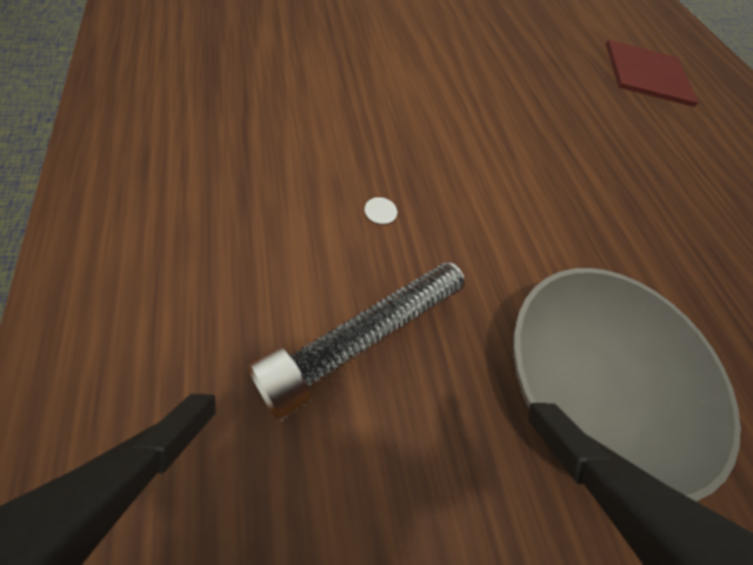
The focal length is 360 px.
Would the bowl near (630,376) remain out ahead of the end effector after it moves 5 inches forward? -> No.
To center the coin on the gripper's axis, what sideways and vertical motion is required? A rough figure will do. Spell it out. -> Right by zero inches / up by three inches.
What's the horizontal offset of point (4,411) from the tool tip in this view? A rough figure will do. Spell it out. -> Left by seven inches.
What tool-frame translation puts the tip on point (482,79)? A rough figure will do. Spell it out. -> Right by four inches / up by eight inches / forward by eleven inches.
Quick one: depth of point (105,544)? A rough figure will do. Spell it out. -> Six inches.
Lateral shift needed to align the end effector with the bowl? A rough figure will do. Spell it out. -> Right by six inches.
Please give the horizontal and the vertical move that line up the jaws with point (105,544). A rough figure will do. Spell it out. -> Left by four inches / down by three inches.
